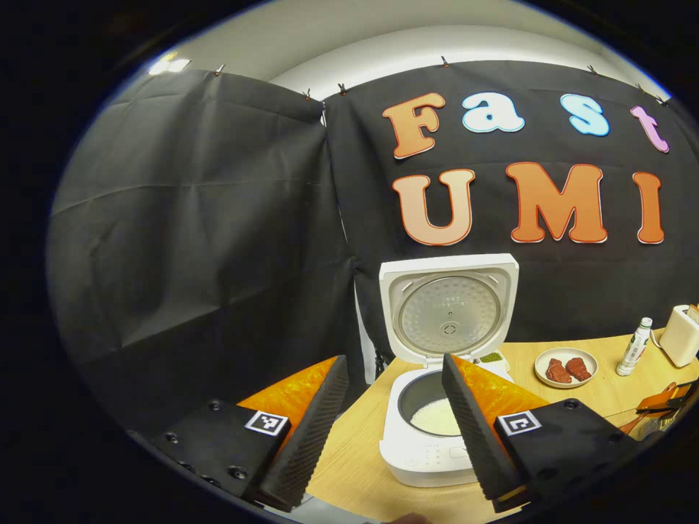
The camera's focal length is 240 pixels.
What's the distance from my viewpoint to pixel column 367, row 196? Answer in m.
1.037 m.
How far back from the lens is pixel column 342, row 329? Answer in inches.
43.1 in.
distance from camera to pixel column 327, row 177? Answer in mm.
1073 mm.
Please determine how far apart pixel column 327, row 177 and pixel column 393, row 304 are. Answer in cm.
89.5 cm.
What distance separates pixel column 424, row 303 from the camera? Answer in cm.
38.6 cm.
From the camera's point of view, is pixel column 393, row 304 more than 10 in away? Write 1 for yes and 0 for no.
1
